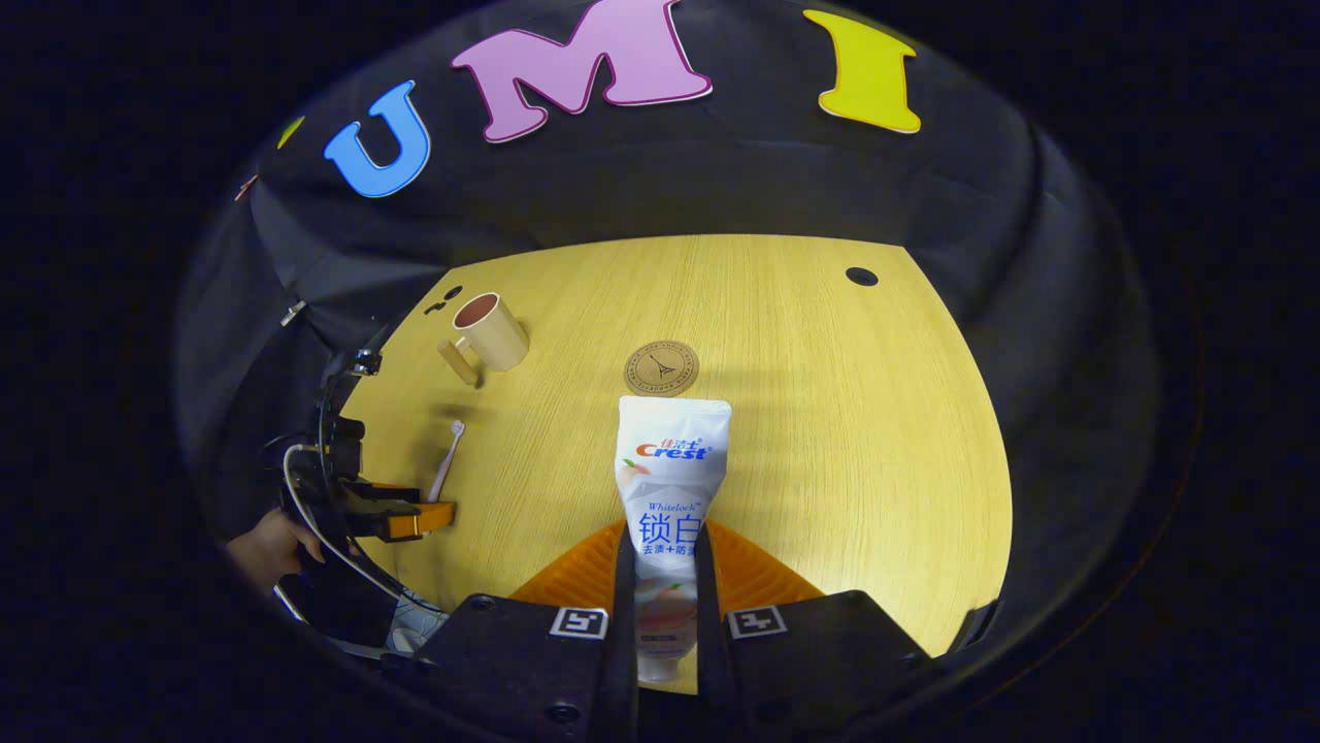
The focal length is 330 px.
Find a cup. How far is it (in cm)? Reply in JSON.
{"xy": [488, 326], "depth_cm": 38.4}
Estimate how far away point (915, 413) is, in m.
0.298
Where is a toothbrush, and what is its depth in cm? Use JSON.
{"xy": [433, 496], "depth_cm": 31.9}
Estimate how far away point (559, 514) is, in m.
0.299
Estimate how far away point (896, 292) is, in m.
0.429
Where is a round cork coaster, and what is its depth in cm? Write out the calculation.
Location: (662, 362)
Opposite edges: (625, 368), (697, 368)
Size in the image = 697 − 625 = 72 px
Real size ≈ 8.9 cm
Distance = focal length × real size ÷ size in the image = 330 × 8.9 ÷ 72 = 40.8 cm
